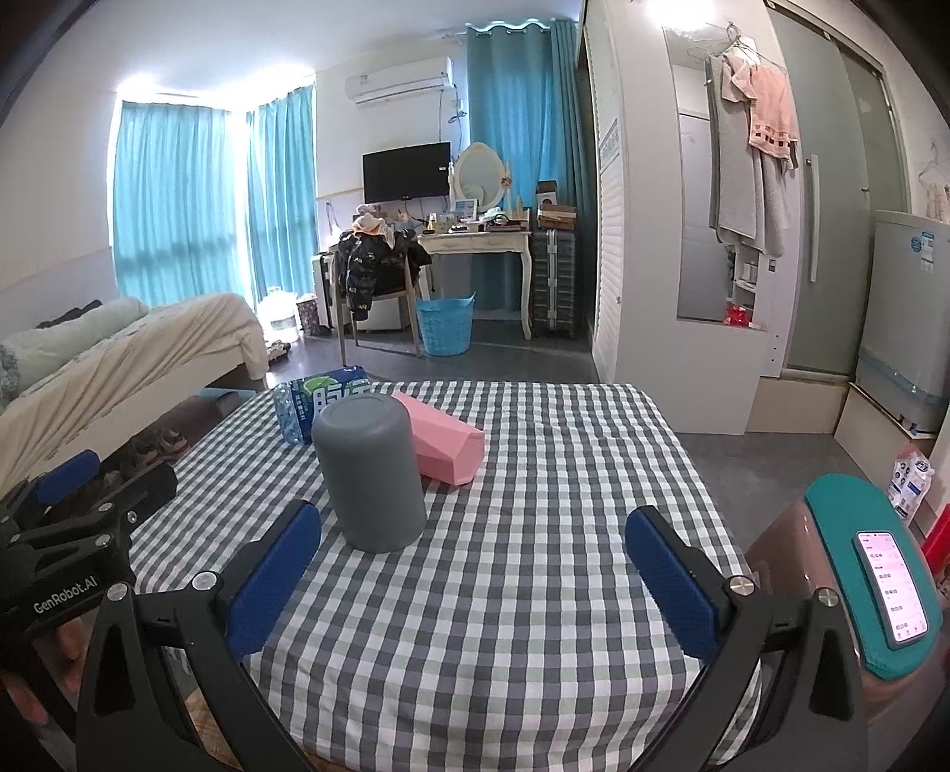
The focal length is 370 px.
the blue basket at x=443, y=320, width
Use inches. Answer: The blue basket at x=443, y=320: about 11.8 in.
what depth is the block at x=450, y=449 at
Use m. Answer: 0.294 m from the camera.
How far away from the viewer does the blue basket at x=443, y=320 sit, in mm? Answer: About 2065 mm from the camera.
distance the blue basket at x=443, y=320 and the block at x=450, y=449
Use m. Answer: About 1.847 m apart.
